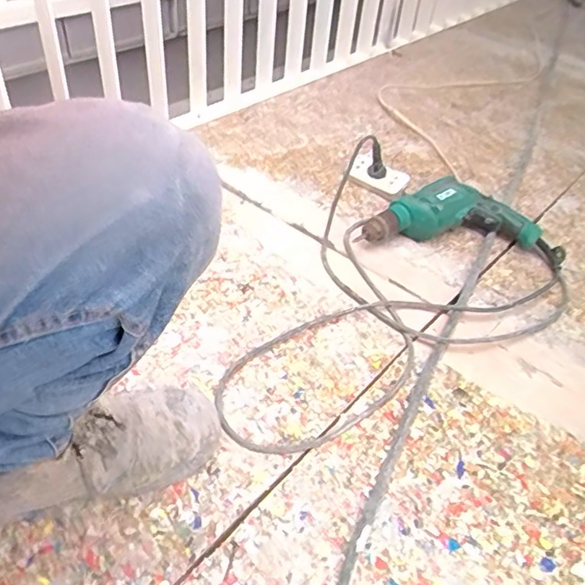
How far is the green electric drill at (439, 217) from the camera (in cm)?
91.2
